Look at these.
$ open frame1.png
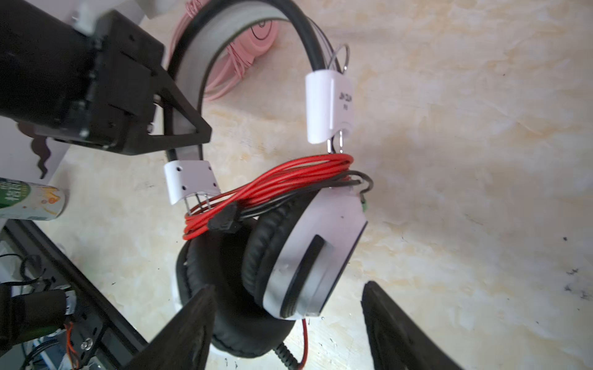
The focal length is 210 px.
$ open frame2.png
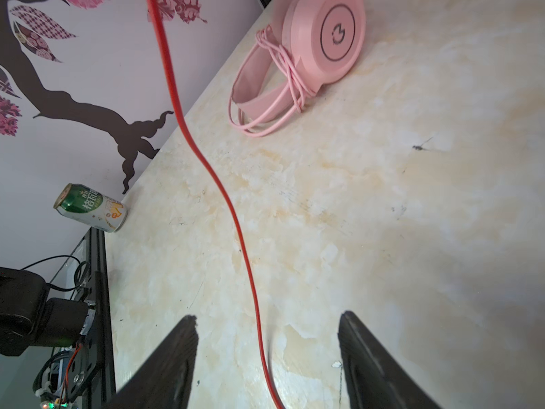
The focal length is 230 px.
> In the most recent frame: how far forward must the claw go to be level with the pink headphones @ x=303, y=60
About 238 mm
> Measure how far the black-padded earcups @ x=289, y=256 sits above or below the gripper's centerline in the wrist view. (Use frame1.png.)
6 mm up
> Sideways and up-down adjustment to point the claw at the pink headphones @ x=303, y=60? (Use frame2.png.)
46 mm right / 97 mm up
